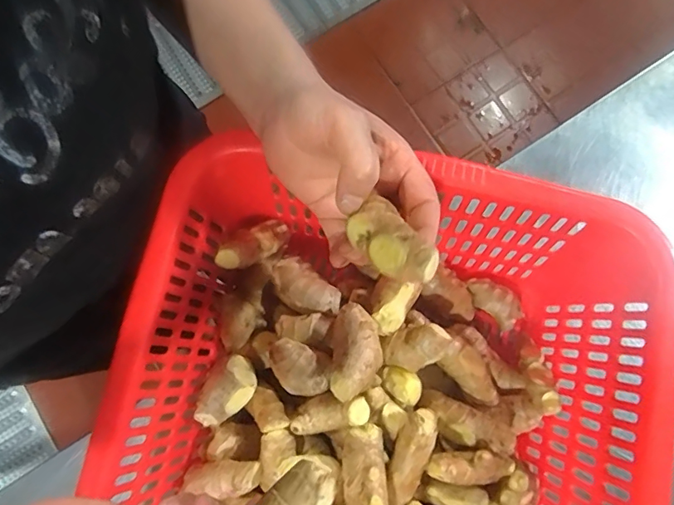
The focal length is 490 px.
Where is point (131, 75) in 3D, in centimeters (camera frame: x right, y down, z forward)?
(-10.5, -9.0, 25.2)

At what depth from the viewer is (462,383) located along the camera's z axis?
0.385 meters

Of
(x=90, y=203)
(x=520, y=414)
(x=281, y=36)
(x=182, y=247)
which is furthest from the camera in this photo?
(x=520, y=414)

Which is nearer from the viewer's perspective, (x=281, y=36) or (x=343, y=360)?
(x=281, y=36)

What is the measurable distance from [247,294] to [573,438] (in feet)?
0.857

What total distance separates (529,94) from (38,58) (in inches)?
53.81

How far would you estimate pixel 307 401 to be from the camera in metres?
0.362

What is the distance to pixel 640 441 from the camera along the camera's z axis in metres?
0.299

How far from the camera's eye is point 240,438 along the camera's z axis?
1.222 ft

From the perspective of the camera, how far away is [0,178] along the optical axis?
21.9 cm

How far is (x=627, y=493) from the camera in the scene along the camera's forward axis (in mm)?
300

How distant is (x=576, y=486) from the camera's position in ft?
1.111

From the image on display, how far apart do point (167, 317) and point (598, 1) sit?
1534 mm

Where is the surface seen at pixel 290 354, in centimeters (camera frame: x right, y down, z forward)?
(-3.4, 7.5, 36.3)

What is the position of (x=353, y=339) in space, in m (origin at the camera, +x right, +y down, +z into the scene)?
(0.012, 0.062, 0.354)

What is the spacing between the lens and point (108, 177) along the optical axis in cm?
25.6

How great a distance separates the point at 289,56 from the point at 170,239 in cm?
13.8

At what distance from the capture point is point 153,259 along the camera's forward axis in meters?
0.316

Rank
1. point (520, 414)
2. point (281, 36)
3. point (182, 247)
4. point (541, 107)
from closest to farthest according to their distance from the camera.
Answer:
point (281, 36), point (182, 247), point (520, 414), point (541, 107)

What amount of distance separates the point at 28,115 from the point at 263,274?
20.8 cm

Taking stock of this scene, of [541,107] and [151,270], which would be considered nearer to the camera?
[151,270]

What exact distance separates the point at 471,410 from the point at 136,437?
236 millimetres
